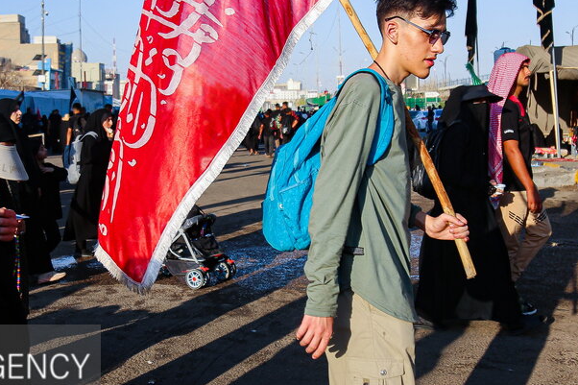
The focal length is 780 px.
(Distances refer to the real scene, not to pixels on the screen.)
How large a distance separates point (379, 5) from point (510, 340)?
3.67 meters

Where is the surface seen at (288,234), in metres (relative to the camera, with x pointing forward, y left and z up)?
(2.71, 0.00, -0.14)

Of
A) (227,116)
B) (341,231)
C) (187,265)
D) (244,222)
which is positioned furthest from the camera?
(244,222)

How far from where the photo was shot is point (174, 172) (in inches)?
123

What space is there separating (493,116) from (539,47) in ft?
48.1

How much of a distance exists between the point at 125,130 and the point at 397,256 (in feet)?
3.97

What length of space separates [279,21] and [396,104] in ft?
2.68

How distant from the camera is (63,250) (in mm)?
9944

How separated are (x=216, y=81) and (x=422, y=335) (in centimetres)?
338

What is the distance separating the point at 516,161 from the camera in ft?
19.4

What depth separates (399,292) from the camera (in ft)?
8.72

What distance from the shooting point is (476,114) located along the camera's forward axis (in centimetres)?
577

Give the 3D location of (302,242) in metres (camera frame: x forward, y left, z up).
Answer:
(2.72, -0.05, -0.17)

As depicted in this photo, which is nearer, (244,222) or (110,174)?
(110,174)

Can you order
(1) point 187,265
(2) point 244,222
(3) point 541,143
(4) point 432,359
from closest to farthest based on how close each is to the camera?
(4) point 432,359 → (1) point 187,265 → (2) point 244,222 → (3) point 541,143

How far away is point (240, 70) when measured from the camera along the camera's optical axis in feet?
10.4

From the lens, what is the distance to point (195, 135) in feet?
10.3

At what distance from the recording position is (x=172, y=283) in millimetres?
7913

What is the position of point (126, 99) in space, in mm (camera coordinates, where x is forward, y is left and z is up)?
(3178, 664, 382)

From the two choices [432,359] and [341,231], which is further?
[432,359]

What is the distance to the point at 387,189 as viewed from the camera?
2680mm

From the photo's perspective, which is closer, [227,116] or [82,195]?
[227,116]

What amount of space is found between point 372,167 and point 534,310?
408 cm
